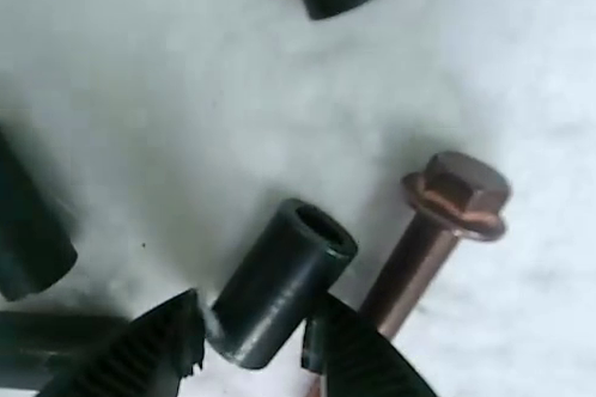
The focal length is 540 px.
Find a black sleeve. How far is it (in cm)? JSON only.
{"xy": [280, 281], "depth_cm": 12.0}
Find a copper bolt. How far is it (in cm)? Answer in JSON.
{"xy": [430, 242], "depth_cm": 11.6}
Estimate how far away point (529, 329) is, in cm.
13.3
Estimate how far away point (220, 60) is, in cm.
10.8
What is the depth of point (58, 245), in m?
0.123
